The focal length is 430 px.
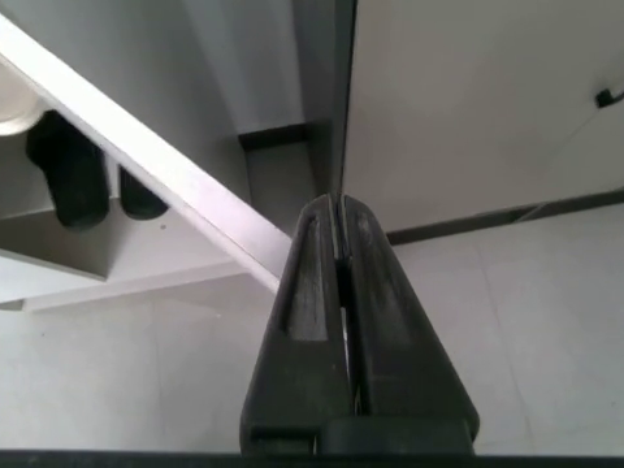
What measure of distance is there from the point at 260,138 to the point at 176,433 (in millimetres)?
690

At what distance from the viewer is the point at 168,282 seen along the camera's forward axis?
38.49 inches

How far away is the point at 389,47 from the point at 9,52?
220mm

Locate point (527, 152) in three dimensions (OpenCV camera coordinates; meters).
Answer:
(0.271, -0.103, 0.540)

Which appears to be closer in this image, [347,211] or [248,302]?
[347,211]

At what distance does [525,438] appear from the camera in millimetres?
927

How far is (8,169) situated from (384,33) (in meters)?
0.617

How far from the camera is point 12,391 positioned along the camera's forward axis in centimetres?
96.8

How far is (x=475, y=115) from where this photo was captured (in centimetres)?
41.4

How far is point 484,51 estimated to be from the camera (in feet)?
1.049

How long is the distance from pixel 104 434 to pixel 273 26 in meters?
0.919

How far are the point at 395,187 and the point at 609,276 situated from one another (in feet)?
2.329

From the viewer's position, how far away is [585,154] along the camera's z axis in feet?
1.938

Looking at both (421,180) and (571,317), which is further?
(571,317)

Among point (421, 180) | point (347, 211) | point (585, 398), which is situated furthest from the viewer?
point (585, 398)

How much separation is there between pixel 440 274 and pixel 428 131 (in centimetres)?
61.4

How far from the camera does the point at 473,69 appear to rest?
340mm

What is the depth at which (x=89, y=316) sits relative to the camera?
0.989 metres

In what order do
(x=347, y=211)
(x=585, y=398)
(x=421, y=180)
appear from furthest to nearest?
(x=585, y=398), (x=421, y=180), (x=347, y=211)

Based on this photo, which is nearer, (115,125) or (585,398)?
(115,125)

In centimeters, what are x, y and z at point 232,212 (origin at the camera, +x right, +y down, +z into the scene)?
(-2.7, -0.7, 14.4)

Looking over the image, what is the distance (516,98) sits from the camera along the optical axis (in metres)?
0.400

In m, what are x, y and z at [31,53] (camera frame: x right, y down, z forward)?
(-0.108, -0.070, 0.162)
